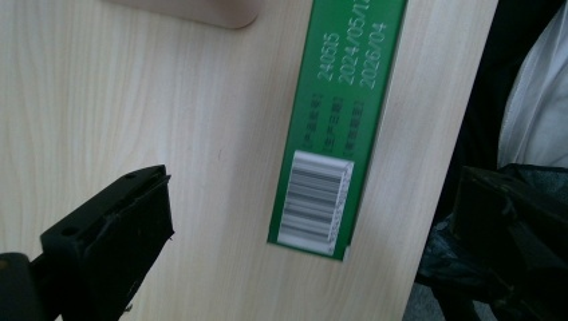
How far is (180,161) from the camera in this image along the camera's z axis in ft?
0.802

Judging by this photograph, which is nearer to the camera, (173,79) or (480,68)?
(173,79)

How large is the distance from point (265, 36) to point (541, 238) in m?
0.209

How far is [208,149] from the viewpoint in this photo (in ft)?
0.789

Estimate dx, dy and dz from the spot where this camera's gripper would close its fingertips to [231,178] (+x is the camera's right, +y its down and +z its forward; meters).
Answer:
(-0.054, 0.007, 0.129)

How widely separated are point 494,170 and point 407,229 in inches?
4.24

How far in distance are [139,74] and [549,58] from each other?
0.341 meters

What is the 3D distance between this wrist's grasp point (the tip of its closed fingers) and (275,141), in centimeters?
12.4

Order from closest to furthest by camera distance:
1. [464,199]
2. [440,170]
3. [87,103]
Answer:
[464,199]
[440,170]
[87,103]

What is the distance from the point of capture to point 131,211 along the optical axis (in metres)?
0.071

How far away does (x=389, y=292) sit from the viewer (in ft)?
0.795

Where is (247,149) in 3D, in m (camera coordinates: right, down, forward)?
(-0.030, -0.009, 0.237)

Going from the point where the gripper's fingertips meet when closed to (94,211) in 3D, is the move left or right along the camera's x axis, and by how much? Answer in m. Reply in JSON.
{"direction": "left", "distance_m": 0.052}

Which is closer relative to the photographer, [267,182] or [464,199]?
[464,199]

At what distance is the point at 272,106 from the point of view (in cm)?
23.1

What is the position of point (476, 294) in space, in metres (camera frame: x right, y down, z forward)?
(0.175, 0.122, 0.262)

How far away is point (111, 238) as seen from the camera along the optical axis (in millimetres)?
64

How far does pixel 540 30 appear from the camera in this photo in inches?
10.05

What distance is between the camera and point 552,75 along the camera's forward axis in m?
0.239

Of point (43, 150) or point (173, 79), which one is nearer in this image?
point (173, 79)

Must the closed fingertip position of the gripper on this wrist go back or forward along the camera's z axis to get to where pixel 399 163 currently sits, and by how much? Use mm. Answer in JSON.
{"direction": "forward", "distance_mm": 114}

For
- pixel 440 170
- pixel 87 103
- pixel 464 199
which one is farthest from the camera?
pixel 87 103

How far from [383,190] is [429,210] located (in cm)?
3.9

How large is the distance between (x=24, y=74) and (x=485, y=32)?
372mm

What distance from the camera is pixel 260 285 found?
25.3cm

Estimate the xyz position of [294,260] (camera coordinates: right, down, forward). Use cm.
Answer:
(0.9, 8.5, 24.7)

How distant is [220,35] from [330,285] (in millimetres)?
224
